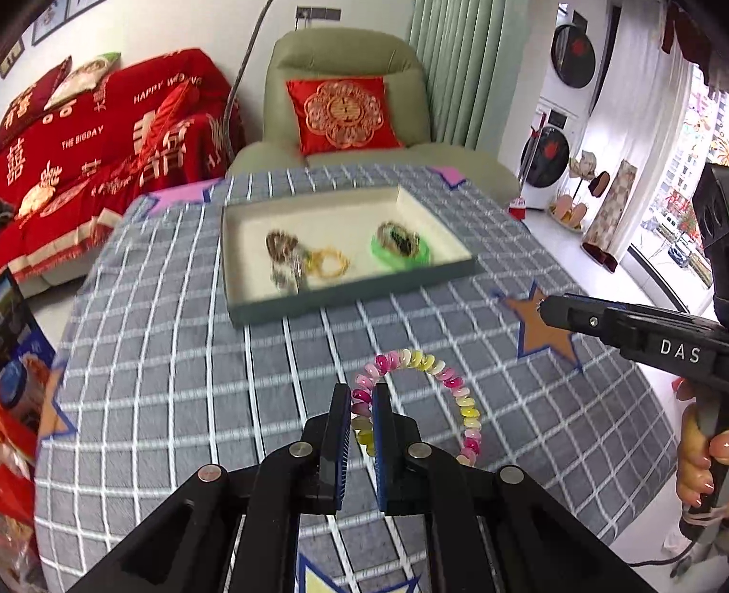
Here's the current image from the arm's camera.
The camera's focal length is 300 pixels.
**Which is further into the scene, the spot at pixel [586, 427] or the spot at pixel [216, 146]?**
spot at pixel [216, 146]

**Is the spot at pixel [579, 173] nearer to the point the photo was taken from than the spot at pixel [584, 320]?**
no

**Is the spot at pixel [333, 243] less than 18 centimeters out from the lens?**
no

